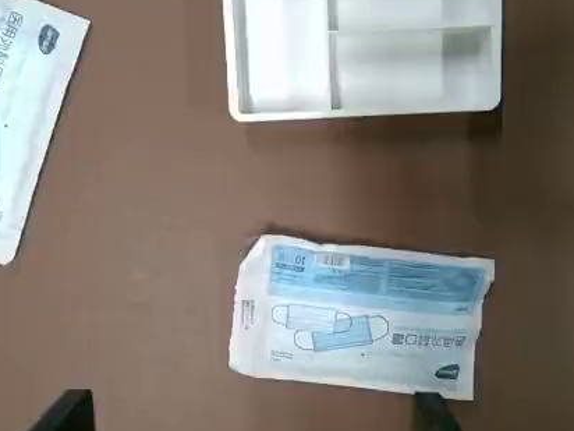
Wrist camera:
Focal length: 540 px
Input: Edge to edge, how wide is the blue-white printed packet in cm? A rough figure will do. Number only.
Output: 14
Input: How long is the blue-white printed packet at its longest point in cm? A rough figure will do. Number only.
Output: 24
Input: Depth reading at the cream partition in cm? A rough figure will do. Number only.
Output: 49
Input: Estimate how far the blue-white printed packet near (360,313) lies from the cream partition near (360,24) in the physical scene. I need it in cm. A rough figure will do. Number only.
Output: 27
